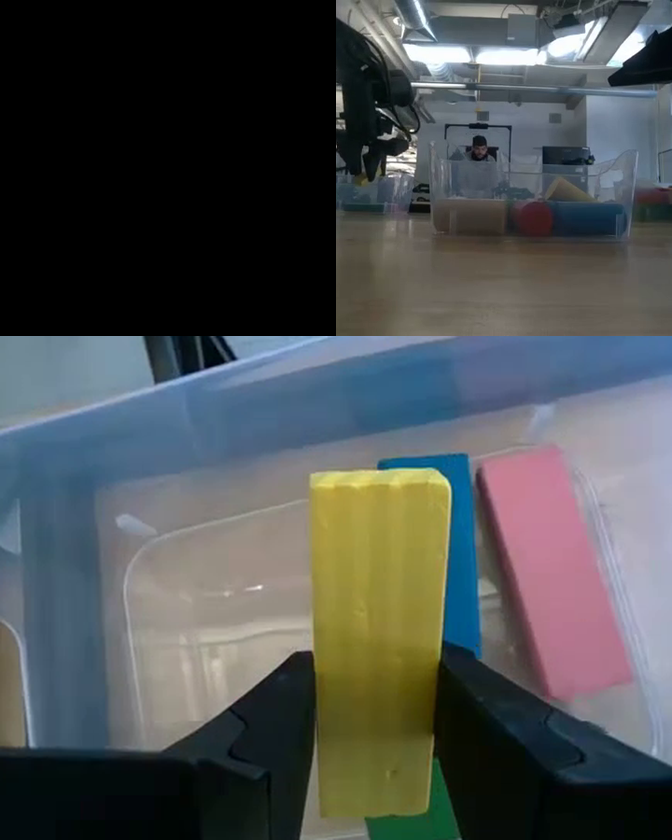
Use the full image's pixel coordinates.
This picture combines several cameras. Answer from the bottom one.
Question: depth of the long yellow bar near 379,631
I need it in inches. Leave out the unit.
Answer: 3.6

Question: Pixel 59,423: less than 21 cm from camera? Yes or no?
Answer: Yes

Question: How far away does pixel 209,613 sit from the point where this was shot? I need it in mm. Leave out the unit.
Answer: 188

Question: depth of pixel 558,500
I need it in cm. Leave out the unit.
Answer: 15.9

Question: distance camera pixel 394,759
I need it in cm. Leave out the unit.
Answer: 10.1

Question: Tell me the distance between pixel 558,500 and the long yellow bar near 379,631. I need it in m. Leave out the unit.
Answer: 0.097

